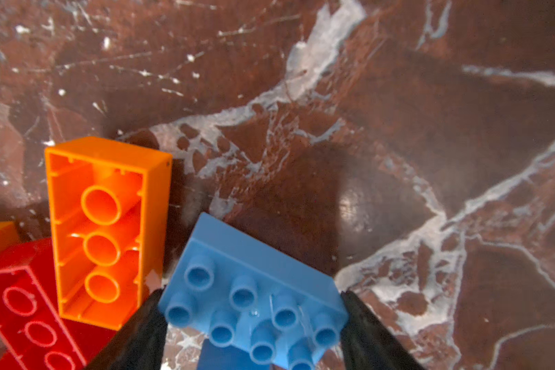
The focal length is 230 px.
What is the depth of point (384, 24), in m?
0.07
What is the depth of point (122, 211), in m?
0.08
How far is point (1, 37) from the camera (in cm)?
8.3
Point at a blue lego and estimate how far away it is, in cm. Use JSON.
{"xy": [266, 305], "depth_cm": 8.0}
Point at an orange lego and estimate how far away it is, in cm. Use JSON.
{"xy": [108, 178], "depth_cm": 7.7}
